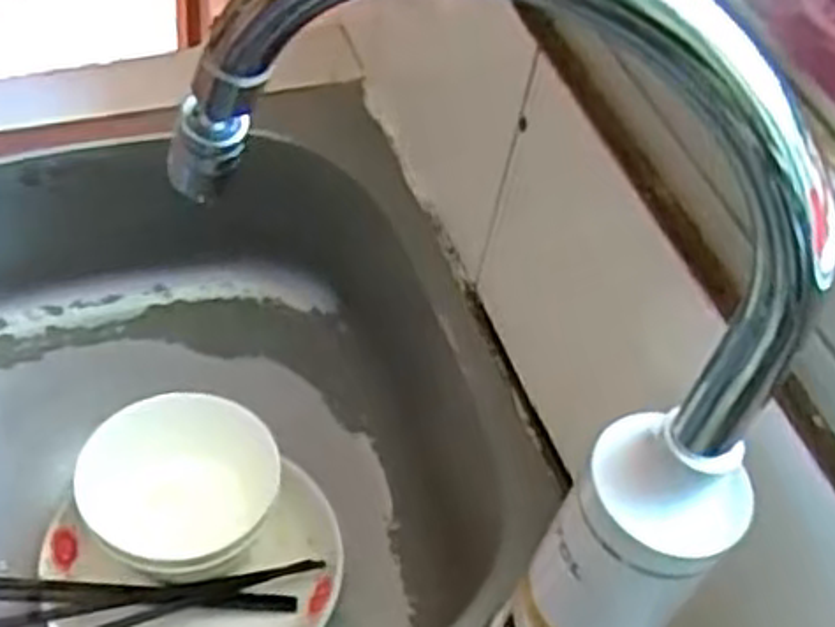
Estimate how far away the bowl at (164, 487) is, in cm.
70.8
